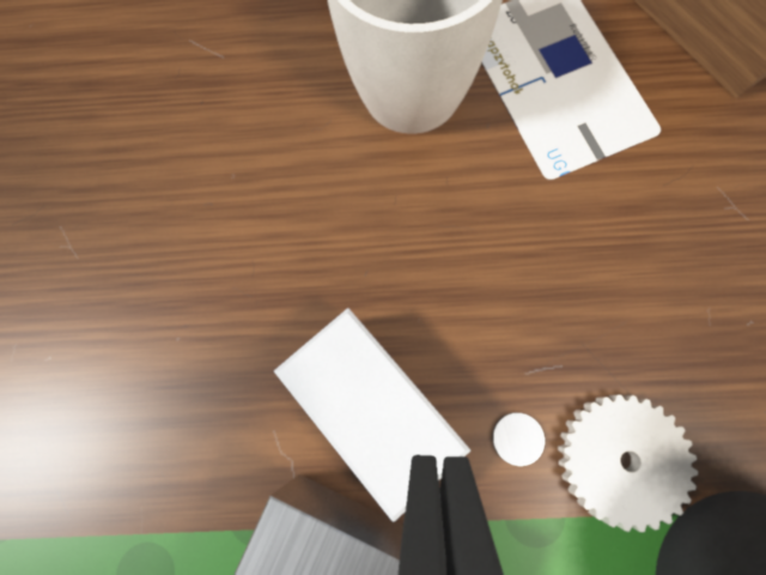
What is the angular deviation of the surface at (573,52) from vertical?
90°
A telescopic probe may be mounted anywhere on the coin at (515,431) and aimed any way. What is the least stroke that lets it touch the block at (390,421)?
1.2 centimeters
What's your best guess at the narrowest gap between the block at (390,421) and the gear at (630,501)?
3.6 centimeters
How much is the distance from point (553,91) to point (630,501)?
16.5 centimeters
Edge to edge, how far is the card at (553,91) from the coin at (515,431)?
9.6 centimeters
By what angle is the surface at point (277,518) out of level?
0°
